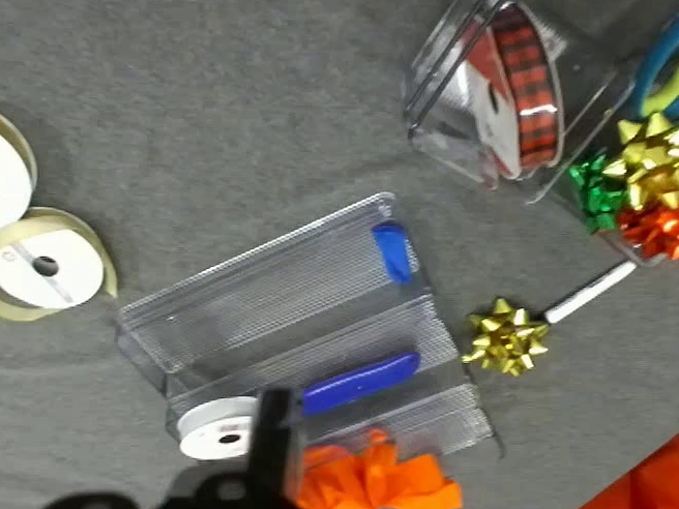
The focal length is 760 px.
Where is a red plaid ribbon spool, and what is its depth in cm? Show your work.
Position in the image: (529, 71)
Opposite edges: (512, 6), (547, 164)
Size in pixels = sqrt((547 - 512)**2 + (164 - 6)**2) = 162 px
Real size ~ 8.9 cm
Distance = focal length * real size / size in pixels = 760 * 8.9 / 162 = 41.8 cm
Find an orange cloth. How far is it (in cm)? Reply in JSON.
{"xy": [354, 485], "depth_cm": 64.7}
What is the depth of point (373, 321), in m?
0.640
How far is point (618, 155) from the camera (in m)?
0.502
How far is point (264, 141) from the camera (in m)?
0.547
